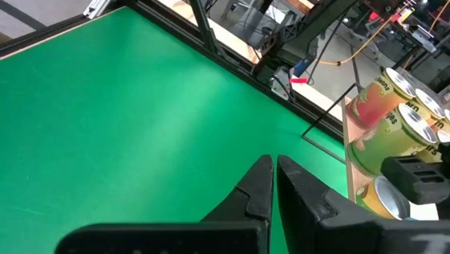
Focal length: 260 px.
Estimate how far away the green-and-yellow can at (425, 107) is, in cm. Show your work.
Actual span ≈ 5.5 cm
Edges: (415, 97), (439, 120)
Apparent span = √((439 - 415)² + (120 - 97)²) = 33 px
Distance = focal length · actual span / apparent span = 260 · 5.5 / 33 = 43.3 cm
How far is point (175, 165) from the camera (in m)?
0.407
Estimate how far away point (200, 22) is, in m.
0.591
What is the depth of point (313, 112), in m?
0.697
